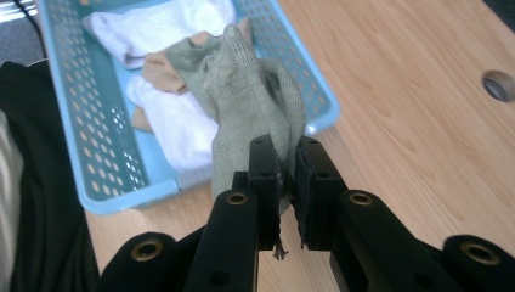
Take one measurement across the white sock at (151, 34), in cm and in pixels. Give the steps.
True size ≈ 16.0 cm
Opposite edges: (101, 42), (233, 22)
Size in the image = sqrt((233 - 101)^2 + (42 - 22)^2) = 134 px
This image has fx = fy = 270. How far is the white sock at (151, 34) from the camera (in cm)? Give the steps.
Depth = focal length * true size / size in the image = 270 * 16.0 / 134 = 32.2 cm
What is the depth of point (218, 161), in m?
0.12
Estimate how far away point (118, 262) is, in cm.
5.4
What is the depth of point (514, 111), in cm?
33.4
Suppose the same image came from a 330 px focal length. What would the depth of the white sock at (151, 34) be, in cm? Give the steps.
Depth = focal length * true size / size in the image = 330 * 16.0 / 134 = 39.4 cm
